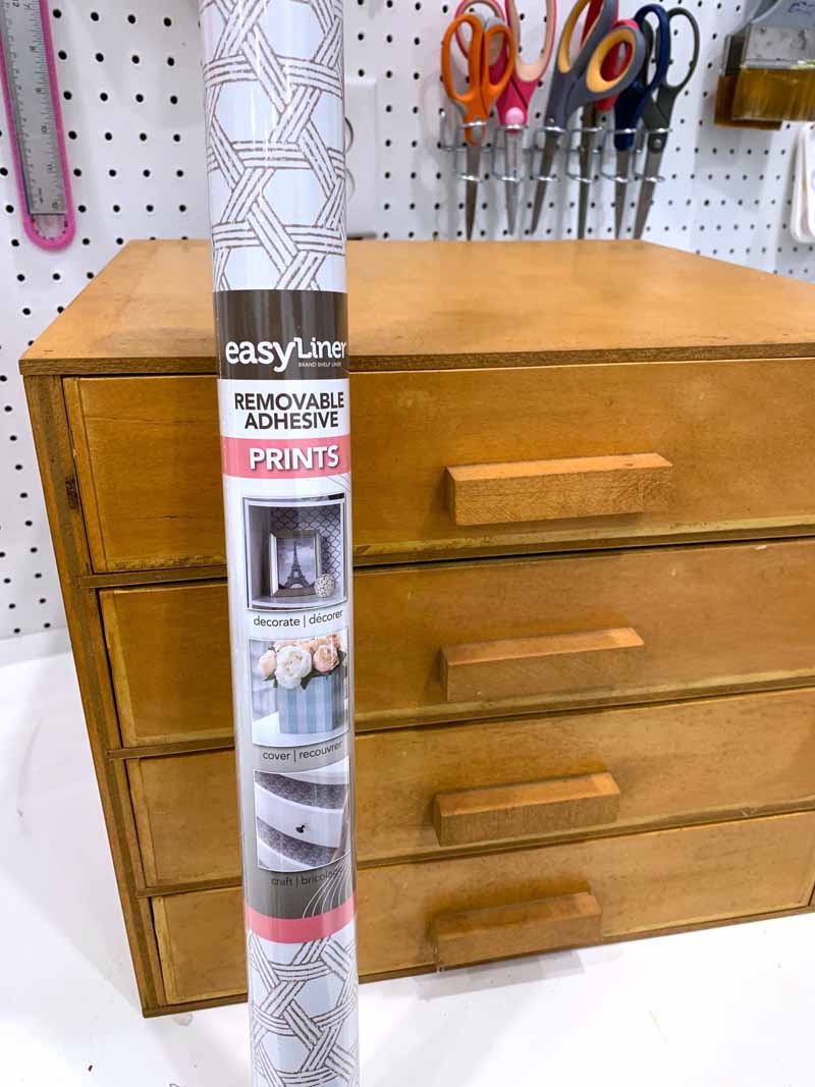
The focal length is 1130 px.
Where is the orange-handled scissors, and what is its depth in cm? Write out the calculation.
Position in the image: (476, 91)
Opposite edges: (468, 238), (478, 18)
Apparent size = √((478 − 468)² + (238 − 18)²) = 220 px
Physical size ≈ 18.4 cm
Depth = focal length × physical size / apparent size = 1130 × 18.4 / 220 = 94.5 cm
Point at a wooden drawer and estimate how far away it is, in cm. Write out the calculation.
Position in the image: (171, 662)
Opposite edges: (162, 586), (179, 739)
Apparent size = √((179 − 162)² + (739 − 586)²) = 154 px
Physical size ≈ 9.0 cm
Depth = focal length × physical size / apparent size = 1130 × 9.0 / 154 = 66.0 cm
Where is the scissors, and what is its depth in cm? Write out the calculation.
Position in the image: (662, 125)
Opposite edges: (636, 236), (688, 12)
Apparent size = √((688 − 636)² + (236 − 12)²) = 230 px
Physical size ≈ 20.3 cm
Depth = focal length × physical size / apparent size = 1130 × 20.3 / 230 = 99.7 cm
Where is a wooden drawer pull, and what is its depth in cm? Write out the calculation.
Position in the image: (557, 488)
Opposite edges: (446, 497), (668, 482)
Apparent size = √((668 − 446)² + (497 − 482)²) = 223 px
Physical size ≈ 12.8 cm
Depth = focal length × physical size / apparent size = 1130 × 12.8 / 223 = 64.9 cm
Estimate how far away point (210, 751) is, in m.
0.700
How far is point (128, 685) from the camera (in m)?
0.665
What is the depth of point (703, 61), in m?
1.030
